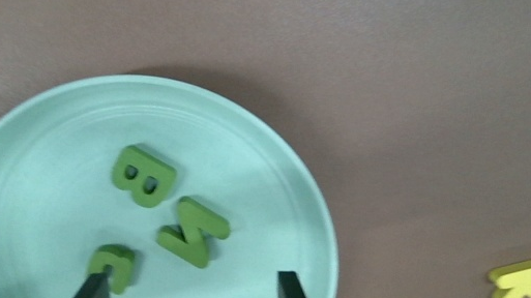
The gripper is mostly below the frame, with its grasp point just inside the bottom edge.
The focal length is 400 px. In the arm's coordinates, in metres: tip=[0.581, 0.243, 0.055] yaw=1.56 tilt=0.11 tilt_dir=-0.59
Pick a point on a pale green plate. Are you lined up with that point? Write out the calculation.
Pale green plate: pixel (22, 201)
Going straight down, the gripper lands at: (203, 235)
Error right in the image ≈ -0.095 m
Error up in the image ≈ 0.019 m
Image right, in the arm's axes = (cos(yaw), sin(yaw)) = (cos(1.56), sin(1.56)) = (0.011, 1.000)
Image up, in the arm's axes = (-sin(yaw), cos(yaw)) = (-1.000, 0.011)
Move = error right × image right + error up × image up = -0.095 × (0.011, 1.000) + 0.019 × (-1.000, 0.011) = (-0.020, -0.095) m
Goal = tip + move = (0.581, 0.243) + (-0.020, -0.095) = (0.561, 0.148) m
Length of the move = √((-0.020)² + (-0.095)²) = 0.097 m
Lined up (within 0.02 m)? 0.097 ≥ 0.02, so no
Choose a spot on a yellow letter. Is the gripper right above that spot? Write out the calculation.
Yellow letter: pixel (521, 282)
Going straight down, the gripper lands at: (203, 235)
Error right in the image ≈ 0.172 m
Error up in the image ≈ -0.029 m
Image right, in the arm's axes = (cos(yaw), sin(yaw)) = (cos(1.56), sin(1.56)) = (0.011, 1.000)
Image up, in the arm's axes = (-sin(yaw), cos(yaw)) = (-1.000, 0.011)
Move = error right × image right + error up × image up = 0.172 × (0.011, 1.000) + (-0.029) × (-1.000, 0.011) = (0.031, 0.172) m
Goal = tip + move = (0.581, 0.243) + (0.031, 0.172) = (0.612, 0.415) m
Length of the move = √(0.031² + 0.172²) = 0.175 m
Lined up (within 0.02 m)? 0.175 ≥ 0.02, so no
